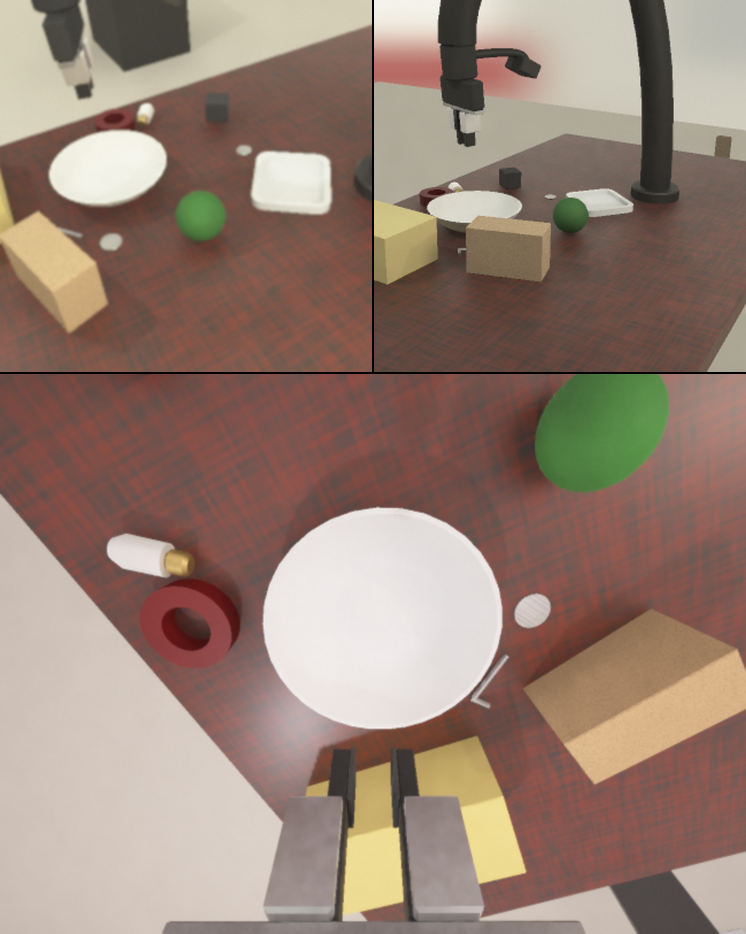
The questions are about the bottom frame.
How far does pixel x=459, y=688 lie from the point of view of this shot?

9.7 inches

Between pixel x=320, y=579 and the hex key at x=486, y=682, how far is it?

5.9 inches

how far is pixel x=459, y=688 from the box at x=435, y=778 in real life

3.3 inches

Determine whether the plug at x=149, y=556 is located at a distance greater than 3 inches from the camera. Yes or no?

yes

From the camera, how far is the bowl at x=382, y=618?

9.8 inches

